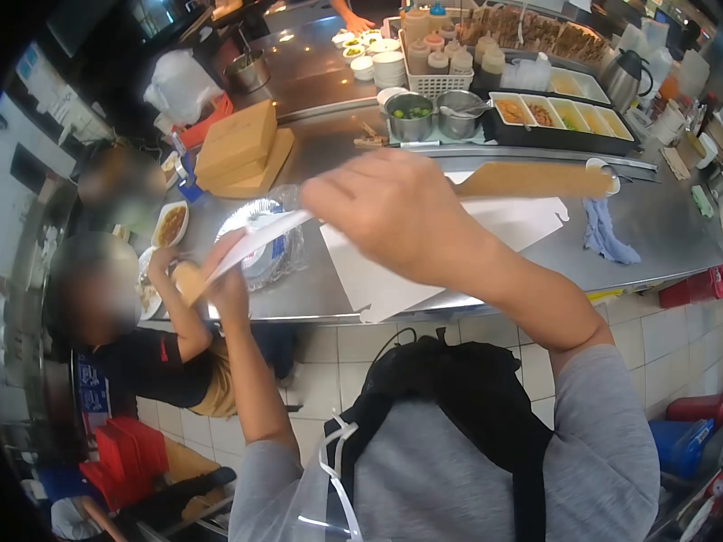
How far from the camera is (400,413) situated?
11.24 inches

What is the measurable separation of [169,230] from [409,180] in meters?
0.847

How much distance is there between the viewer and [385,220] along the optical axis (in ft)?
0.471

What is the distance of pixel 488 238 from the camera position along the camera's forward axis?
0.169 metres

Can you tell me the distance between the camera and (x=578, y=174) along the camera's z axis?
0.470 metres

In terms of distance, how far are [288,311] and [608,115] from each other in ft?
3.360

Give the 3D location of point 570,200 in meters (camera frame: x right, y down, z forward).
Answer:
(0.482, -0.168, 0.495)

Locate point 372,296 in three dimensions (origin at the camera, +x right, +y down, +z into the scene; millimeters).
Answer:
(21, 48, 527)

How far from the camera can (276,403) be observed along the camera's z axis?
0.371m

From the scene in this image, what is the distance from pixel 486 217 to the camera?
0.521 m

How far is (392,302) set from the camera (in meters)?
0.515

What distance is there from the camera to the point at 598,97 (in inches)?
22.04

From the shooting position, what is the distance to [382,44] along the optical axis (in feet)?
2.161

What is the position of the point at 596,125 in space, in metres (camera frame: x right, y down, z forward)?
(0.639, -0.412, 0.476)
